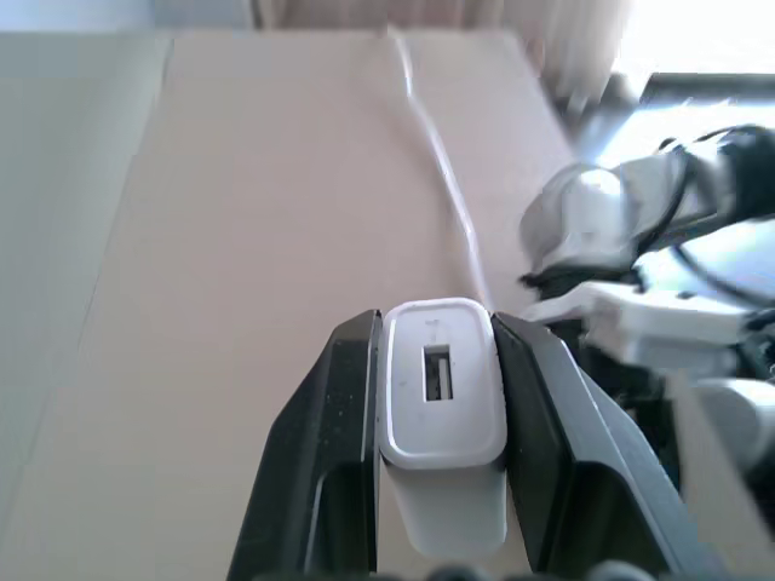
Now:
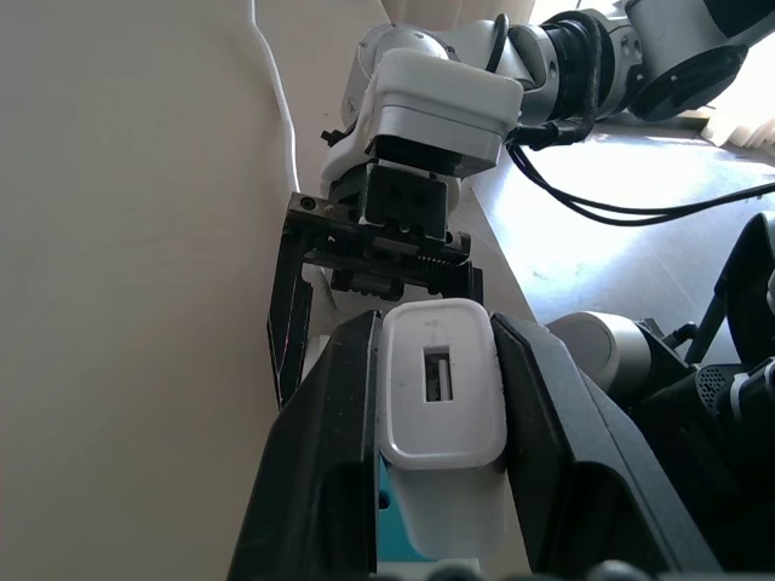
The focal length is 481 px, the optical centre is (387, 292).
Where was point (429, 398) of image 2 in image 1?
on the gripper
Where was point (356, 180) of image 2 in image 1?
hidden
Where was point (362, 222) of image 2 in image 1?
hidden
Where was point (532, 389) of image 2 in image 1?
on the gripper
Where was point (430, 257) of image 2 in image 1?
hidden
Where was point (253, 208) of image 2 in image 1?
hidden
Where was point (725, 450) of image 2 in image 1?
out of view
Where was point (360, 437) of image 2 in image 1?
on the gripper
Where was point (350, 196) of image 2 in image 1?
hidden
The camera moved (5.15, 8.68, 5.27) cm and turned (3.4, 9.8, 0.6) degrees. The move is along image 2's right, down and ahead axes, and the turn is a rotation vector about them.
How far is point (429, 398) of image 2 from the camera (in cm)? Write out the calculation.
Same point in image 1: it moves with the camera, so can't triangulate
Estimated depth ≈ 8.3 cm
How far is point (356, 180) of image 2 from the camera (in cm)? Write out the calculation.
Same point in image 1: hidden, so can't triangulate
Estimated depth ≈ 19.9 cm
